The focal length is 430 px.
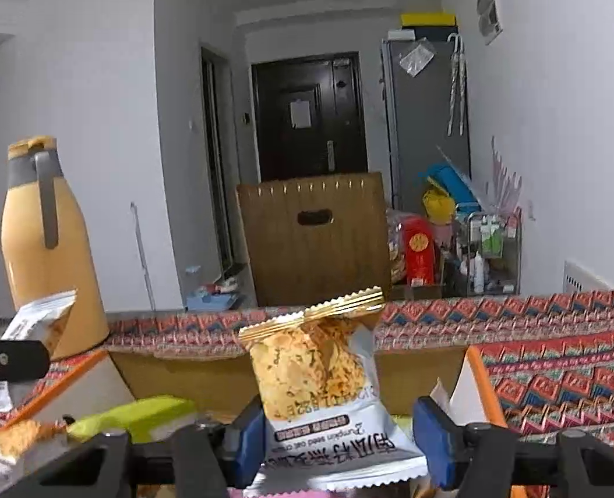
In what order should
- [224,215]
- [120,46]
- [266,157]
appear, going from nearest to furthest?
[120,46] < [224,215] < [266,157]

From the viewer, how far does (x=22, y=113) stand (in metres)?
2.675

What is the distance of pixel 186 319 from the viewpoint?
24.51 inches

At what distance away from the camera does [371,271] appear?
1.147 metres

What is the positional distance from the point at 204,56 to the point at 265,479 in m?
3.863

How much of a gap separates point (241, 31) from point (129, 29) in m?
2.145

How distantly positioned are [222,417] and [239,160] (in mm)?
4069

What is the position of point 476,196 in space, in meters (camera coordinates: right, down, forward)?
(1.034, -0.344, 2.521)

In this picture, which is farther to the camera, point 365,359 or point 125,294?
point 125,294

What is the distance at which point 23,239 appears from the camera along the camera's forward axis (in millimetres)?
491

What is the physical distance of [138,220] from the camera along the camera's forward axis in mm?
2747

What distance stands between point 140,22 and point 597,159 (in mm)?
2705

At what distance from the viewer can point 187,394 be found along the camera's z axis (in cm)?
35.9

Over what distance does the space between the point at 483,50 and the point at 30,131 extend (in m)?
3.097

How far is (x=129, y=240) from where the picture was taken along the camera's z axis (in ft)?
9.139

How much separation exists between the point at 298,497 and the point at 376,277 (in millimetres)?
979

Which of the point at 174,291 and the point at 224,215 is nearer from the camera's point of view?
the point at 174,291

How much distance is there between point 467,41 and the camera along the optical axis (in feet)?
8.041

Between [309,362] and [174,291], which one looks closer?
[309,362]

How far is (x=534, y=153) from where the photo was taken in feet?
5.156

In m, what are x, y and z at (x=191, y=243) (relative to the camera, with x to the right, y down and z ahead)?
(-0.835, -0.052, 3.083)

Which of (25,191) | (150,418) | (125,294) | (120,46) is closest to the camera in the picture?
(150,418)

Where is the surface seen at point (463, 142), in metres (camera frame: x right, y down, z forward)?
(1.053, -0.758, 2.790)
